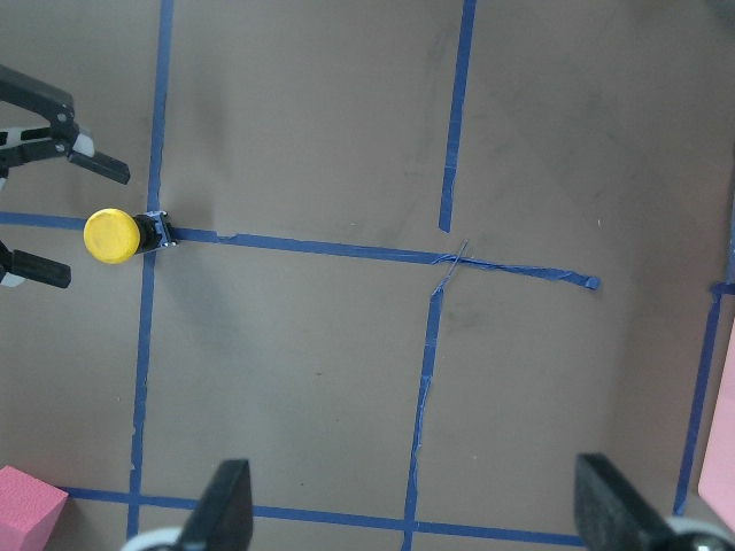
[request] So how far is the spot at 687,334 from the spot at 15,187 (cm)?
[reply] Approximately 57.9 cm
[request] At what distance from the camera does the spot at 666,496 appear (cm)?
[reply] Approximately 46.8 cm
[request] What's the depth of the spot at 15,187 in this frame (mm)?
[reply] Approximately 441 mm
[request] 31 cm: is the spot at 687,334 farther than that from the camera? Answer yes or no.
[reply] Yes
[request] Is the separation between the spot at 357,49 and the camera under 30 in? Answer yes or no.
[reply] Yes
